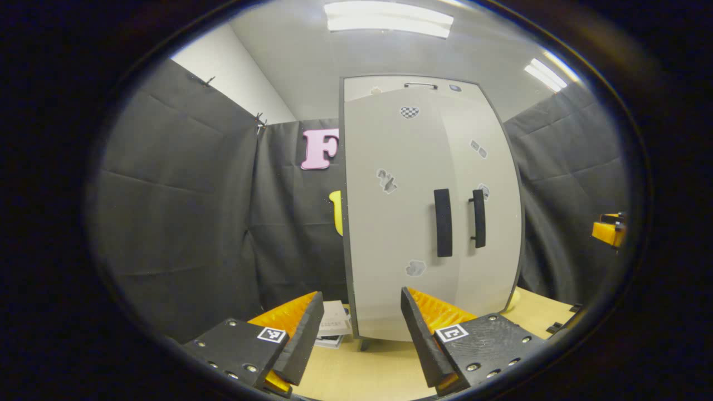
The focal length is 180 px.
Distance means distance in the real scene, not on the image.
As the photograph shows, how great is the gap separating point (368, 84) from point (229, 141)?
34.93 inches

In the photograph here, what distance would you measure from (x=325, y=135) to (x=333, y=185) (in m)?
0.455

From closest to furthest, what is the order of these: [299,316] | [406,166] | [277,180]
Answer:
[299,316]
[406,166]
[277,180]

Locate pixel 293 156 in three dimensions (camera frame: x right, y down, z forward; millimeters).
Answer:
(-451, -371, 1155)

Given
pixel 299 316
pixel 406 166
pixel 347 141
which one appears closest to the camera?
pixel 299 316

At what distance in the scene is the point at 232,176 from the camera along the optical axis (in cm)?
85.3

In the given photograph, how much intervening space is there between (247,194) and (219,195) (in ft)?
0.776

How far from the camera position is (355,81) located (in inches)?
22.10

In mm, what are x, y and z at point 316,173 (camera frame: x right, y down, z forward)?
(-271, -220, 1146)

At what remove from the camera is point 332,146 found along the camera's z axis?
3.941 ft

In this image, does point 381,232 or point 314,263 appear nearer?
point 381,232

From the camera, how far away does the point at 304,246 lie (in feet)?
3.315

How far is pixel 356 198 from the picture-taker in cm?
46.4

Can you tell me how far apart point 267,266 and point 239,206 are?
44.1 centimetres

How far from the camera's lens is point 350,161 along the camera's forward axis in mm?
487

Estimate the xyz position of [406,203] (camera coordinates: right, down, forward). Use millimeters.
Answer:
(113, 2, 401)

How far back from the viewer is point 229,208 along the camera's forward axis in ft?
2.618

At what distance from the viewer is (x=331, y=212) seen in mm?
1086

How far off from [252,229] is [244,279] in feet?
1.174

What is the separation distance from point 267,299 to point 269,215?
2.052 feet

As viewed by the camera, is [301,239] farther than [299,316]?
Yes

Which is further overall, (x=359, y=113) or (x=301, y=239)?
(x=301, y=239)

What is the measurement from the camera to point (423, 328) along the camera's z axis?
0.075 m
